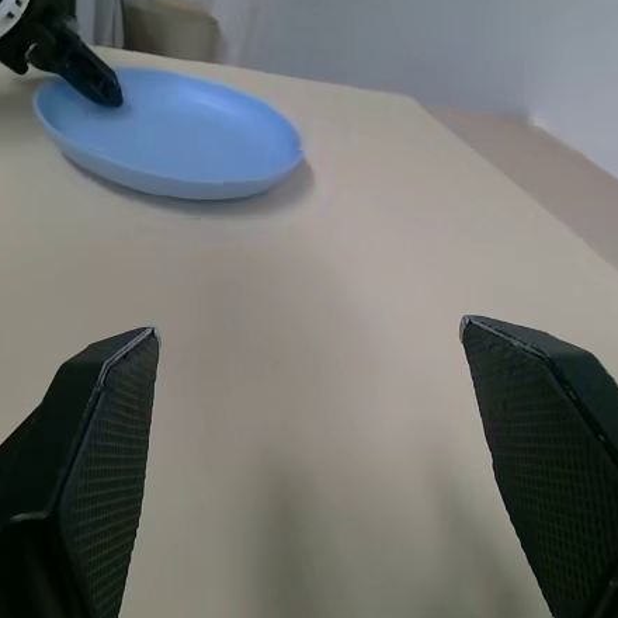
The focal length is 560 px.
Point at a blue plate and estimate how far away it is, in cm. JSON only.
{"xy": [229, 131], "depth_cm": 42.4}
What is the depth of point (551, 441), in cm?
7.2
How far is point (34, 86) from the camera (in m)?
0.431
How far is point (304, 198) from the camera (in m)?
0.382
